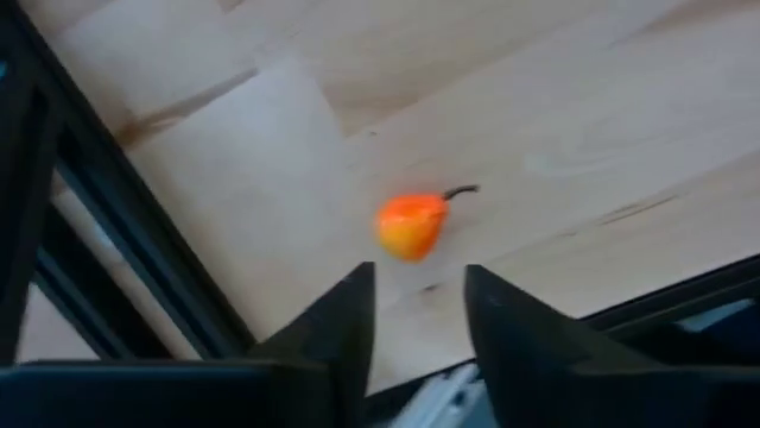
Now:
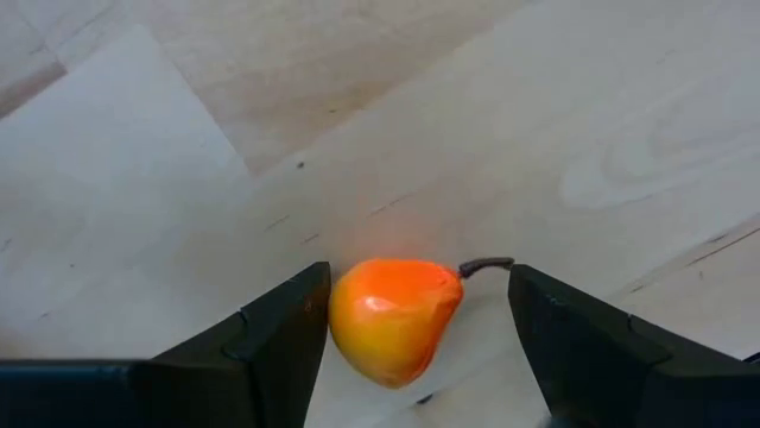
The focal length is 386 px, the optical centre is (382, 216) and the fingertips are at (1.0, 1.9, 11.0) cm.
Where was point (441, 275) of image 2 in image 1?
[433, 200]
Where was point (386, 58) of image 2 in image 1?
[429, 77]
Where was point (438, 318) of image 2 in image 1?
[431, 222]
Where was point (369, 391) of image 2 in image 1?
[393, 264]
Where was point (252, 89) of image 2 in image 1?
[353, 90]
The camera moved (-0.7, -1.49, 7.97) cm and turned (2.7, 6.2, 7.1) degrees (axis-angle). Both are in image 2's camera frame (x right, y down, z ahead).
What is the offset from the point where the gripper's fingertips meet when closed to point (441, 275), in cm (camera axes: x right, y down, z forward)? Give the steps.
Match in image 1: (433, 200)
Lens distortion: small
Without the rotation = (433, 200) rotated by (-2.7, -6.2, -7.1) degrees = (390, 215)
Disparity in y = 215 - 275 = -60 px
Pixels from centre = 215 - 216 = -1 px
Depth = (focal length × move down - pixels from centre × move ahead) / disparity = (386 × (-1.49) - (-1) × 7.97) / (-60) = (-575.14 - (-7.97)) / (-60) = -567.17 / (-60) = 9.5 cm
Right of the camera = (x - centre x) × depth / focal length = (441 - 382) × 9.5 / 386 = 1.5 cm
Down from the camera = (y - centre y) × depth / focal length = (275 - 216) × 9.5 / 386 = 1.5 cm
Offset = (right, down, depth) - fingertips = (1.5, 1.5, 9.5) - (1.0, 1.9, 11.0) = (0.5, -0.4, -1.5) cm
Would the fingertips close on that exact spot? yes
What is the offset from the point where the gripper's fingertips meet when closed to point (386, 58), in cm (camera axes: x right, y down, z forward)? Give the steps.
Match in image 1: (429, 77)
Lens distortion: small
Without the rotation = (429, 77) rotated by (-2.7, -6.2, -7.1) degrees = (371, 96)
Disparity in y = 96 - 58 = 38 px
Pixels from centre = 96 - 216 = -120 px
Depth = (focal length × move down - pixels from centre × move ahead) / disparity = (386 × (-1.49) - (-120) × 7.97) / 38 = (-575.14 - (-956.4)) / 38 = 381.26 / 38 = 10.0 cm
Right of the camera = (x - centre x) × depth / focal length = (386 - 382) × 10.0 / 386 = 0.1 cm
Down from the camera = (y - centre y) × depth / focal length = (58 - 216) × 10.0 / 386 = -4.1 cm
Offset = (right, down, depth) - fingertips = (0.1, -4.1, 10.0) - (1.0, 1.9, 11.0) = (-0.9, -6.0, -1.0) cm
Would the fingertips close on that exact spot? no
